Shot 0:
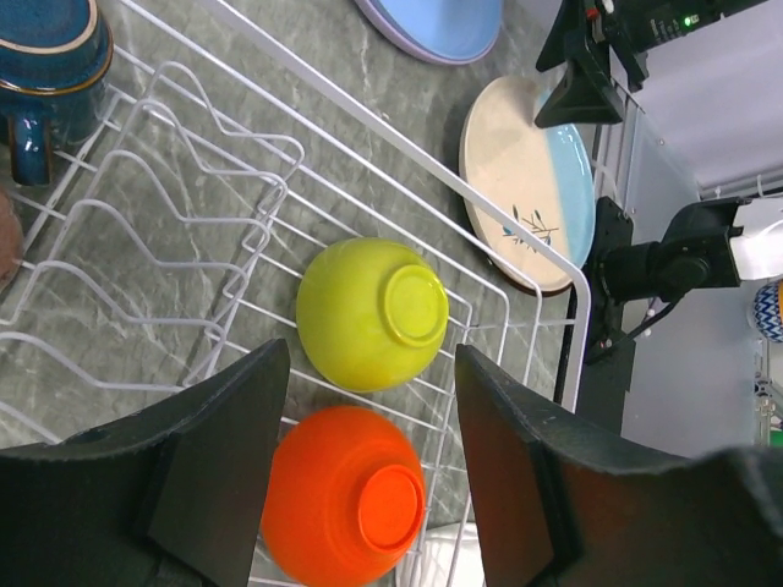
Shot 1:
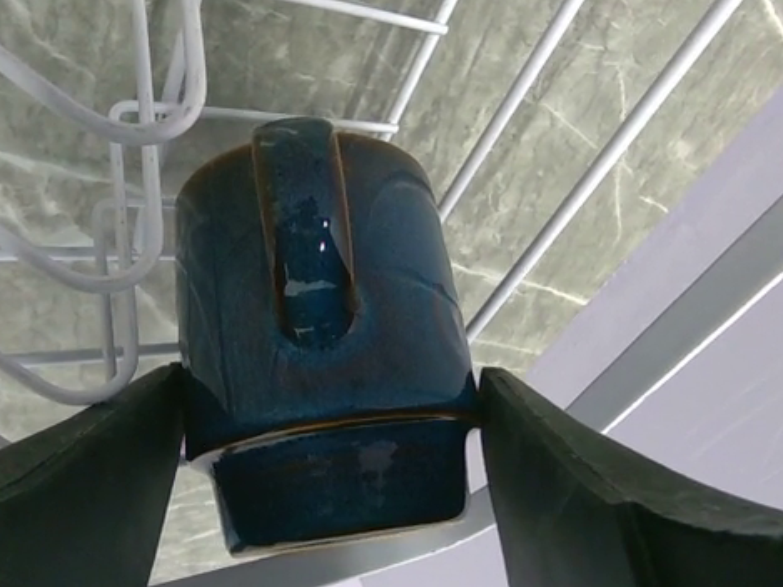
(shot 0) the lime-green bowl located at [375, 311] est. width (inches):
3.9
